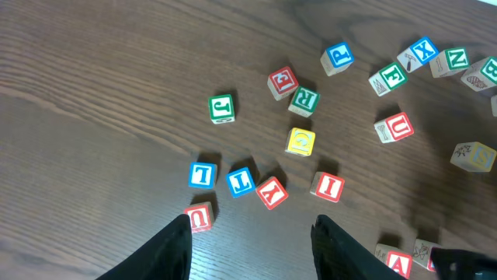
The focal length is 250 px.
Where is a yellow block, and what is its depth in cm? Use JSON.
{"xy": [299, 142], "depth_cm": 32.0}
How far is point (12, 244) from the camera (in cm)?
33.2
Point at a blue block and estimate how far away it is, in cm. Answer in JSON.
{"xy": [238, 178], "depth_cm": 31.4}
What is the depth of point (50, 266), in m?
0.330
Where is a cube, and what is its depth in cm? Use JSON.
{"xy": [394, 128], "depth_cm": 32.3}
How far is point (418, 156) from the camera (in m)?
0.349
